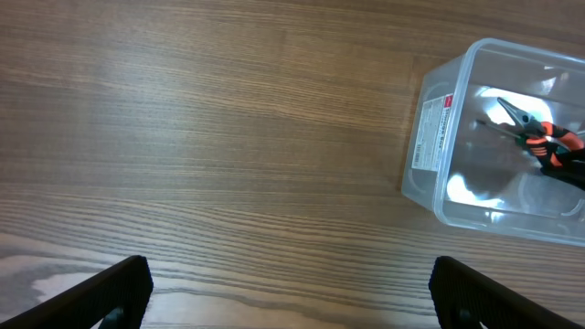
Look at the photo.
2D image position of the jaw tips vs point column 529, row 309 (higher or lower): Higher.
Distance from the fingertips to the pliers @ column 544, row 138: 43.8 cm.
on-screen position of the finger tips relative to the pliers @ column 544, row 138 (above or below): Below.
